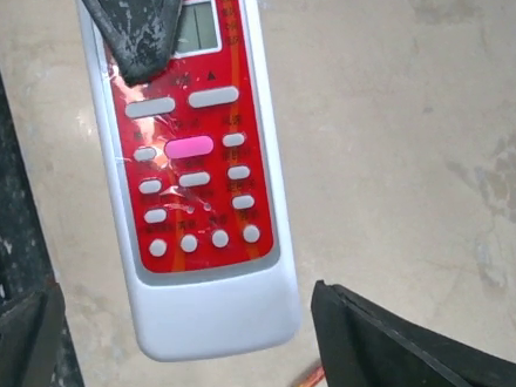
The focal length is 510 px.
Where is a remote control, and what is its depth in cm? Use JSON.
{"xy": [187, 123], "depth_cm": 15.3}
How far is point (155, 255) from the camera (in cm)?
15.7
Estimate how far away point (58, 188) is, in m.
0.41
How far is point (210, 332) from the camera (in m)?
0.16
